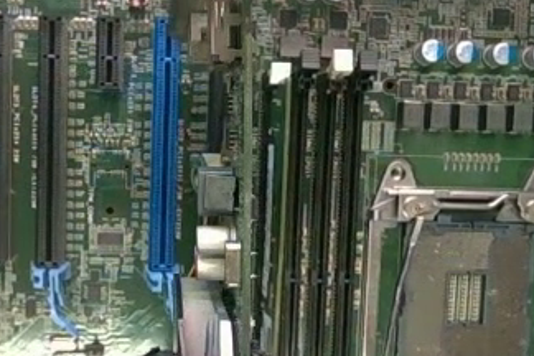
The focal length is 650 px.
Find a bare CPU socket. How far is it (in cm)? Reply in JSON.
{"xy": [465, 300], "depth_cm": 24.5}
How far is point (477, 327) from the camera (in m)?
0.25
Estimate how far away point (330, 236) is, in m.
0.24
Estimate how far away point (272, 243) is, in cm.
24.1
